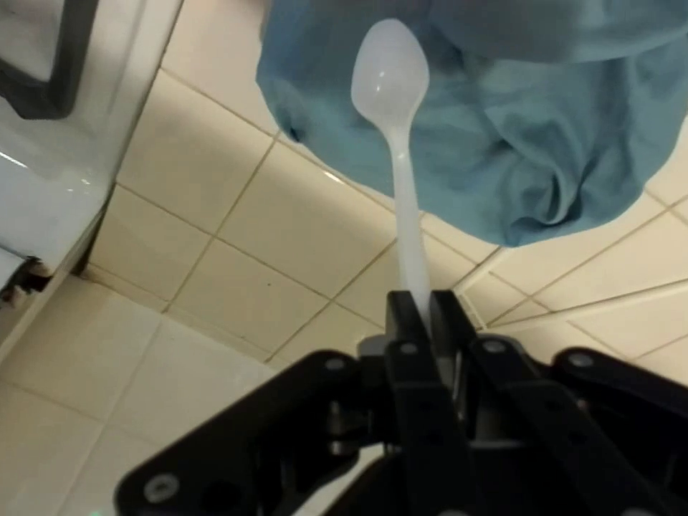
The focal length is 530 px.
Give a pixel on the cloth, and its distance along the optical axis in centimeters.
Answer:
[513, 144], 29.0 centimeters

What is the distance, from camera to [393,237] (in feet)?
1.249

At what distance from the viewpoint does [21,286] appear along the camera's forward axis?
34.0cm

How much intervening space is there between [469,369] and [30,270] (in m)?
0.329

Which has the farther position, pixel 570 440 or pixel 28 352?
pixel 28 352

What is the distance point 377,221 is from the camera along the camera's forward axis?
37.2 cm

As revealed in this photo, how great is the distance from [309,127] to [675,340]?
32.1 centimetres

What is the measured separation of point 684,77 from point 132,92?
306 mm

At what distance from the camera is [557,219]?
300 millimetres

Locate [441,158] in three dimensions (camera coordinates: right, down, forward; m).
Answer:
(0.053, -0.054, 0.287)

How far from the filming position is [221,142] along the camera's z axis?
0.348 meters

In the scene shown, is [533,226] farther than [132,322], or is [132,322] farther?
[132,322]

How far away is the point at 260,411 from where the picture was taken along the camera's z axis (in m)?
0.102

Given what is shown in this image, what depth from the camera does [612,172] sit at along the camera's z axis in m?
0.284

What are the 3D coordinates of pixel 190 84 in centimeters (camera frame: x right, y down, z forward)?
(-9.4, -10.7, 32.1)

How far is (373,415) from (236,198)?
28.3 cm

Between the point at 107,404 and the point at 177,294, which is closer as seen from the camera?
the point at 107,404

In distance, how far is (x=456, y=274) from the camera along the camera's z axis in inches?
15.53

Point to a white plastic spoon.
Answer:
(389,76)
